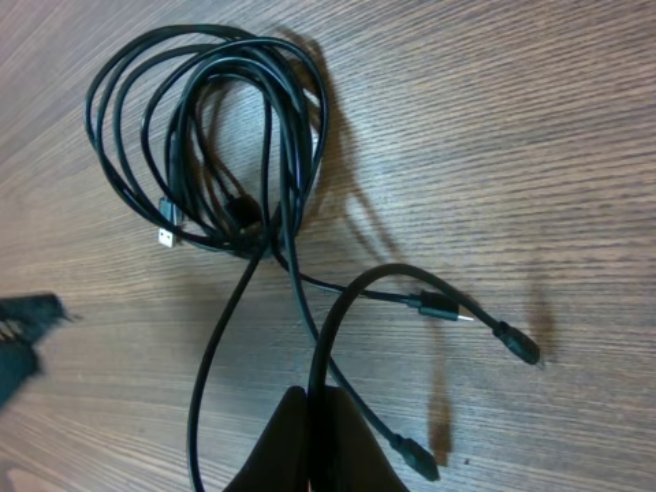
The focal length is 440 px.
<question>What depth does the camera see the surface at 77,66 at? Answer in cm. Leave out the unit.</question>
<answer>30.1</answer>
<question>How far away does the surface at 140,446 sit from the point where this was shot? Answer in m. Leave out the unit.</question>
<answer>0.362</answer>
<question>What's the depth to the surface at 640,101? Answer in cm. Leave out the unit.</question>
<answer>14.3</answer>
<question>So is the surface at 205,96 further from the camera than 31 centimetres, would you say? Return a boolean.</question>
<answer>False</answer>
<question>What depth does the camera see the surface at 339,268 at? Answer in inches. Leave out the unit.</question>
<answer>8.6</answer>
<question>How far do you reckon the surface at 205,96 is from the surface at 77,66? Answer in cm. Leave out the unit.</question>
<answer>12.9</answer>
